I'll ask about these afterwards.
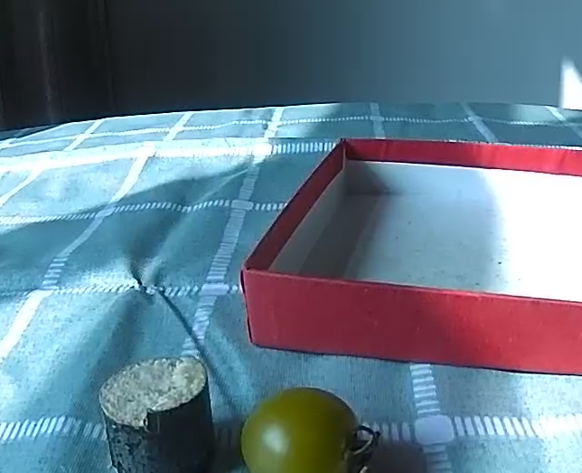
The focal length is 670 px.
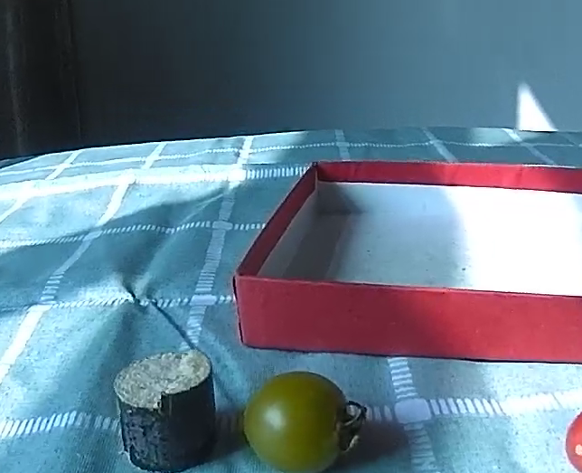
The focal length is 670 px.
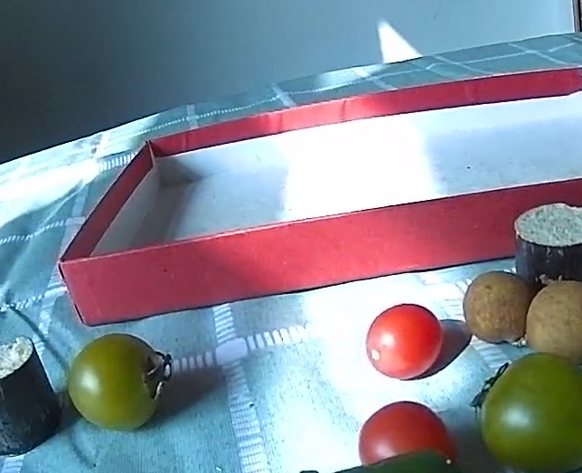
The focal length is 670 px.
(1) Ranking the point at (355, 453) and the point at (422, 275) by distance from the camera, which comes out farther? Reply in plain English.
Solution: Of the point at (355, 453) and the point at (422, 275), the one farther from the camera is the point at (422, 275).
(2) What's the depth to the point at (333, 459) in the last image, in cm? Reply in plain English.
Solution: From the lens, the point at (333, 459) in the last image is about 19.7 cm away.
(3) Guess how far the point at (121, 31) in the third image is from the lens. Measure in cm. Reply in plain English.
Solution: Looking through the camera, the point at (121, 31) in the third image is about 119.1 cm away.
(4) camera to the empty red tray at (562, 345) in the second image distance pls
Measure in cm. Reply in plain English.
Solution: The camera sees the empty red tray at (562, 345) in the second image at a depth of 25.7 cm.
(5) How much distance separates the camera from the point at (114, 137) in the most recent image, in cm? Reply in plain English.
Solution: The point at (114, 137) in the most recent image is at a depth of 64.6 cm.
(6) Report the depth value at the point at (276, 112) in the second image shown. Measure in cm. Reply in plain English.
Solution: Looking through the camera, the point at (276, 112) in the second image shown is about 125.3 cm away.
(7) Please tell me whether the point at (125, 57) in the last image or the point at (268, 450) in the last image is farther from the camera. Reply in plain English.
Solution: Ranking the point at (125, 57) in the last image and the point at (268, 450) in the last image by depth, the farther comes out as the point at (125, 57) in the last image.
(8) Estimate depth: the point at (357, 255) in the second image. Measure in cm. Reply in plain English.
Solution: By my estimate, the point at (357, 255) in the second image is 37.7 cm from the camera.
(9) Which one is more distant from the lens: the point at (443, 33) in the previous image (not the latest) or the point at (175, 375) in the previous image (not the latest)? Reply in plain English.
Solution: Between the point at (175, 375) in the previous image (not the latest) and the point at (443, 33) in the previous image (not the latest), the one that lies farther from the camera is the point at (443, 33) in the previous image (not the latest).
